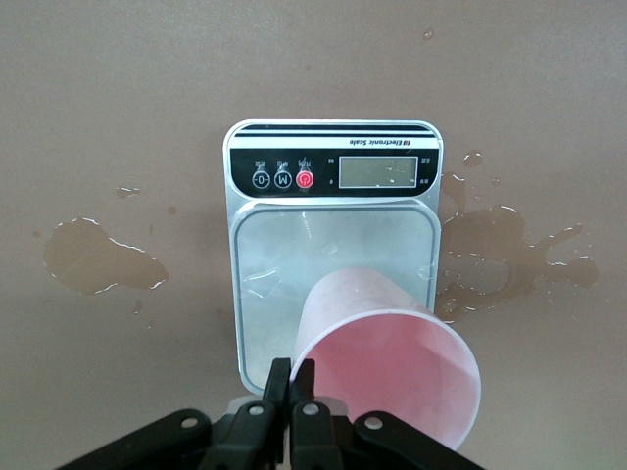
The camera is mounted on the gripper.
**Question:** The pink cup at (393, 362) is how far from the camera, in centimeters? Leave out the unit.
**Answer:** 21.6

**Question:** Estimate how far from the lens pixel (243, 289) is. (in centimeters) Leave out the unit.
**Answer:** 26.2

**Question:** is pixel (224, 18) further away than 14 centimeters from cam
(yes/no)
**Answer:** yes

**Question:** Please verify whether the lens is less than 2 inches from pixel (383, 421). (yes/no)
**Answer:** no

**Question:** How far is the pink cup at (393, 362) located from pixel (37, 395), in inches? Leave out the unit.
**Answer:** 11.5

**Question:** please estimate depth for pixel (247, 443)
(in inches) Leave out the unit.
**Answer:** 3.8

